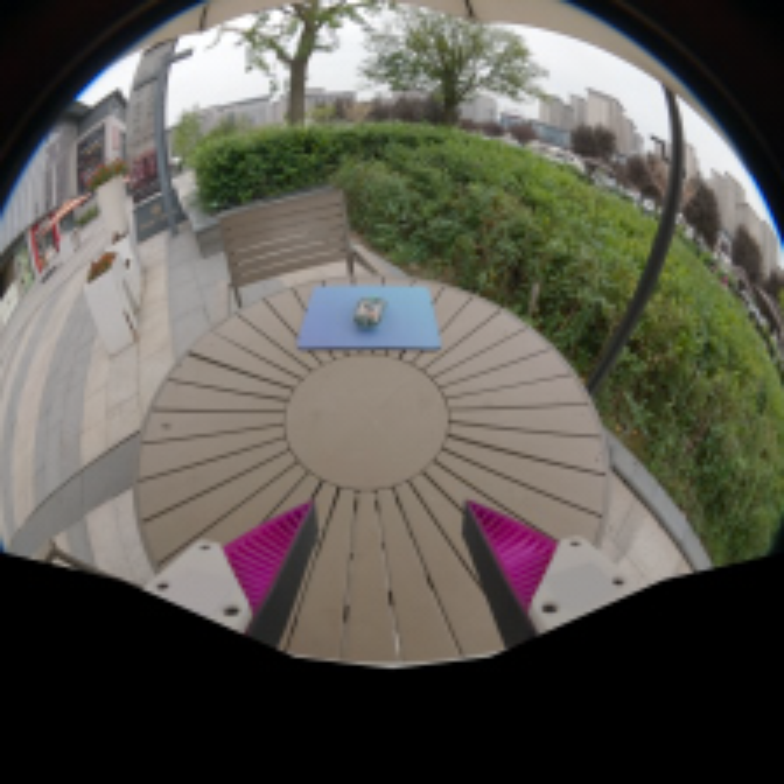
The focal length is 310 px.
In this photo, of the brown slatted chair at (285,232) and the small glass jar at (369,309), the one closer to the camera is the small glass jar.
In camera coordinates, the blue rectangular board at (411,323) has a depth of 23.5 inches.
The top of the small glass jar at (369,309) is 1.4 inches above the table.
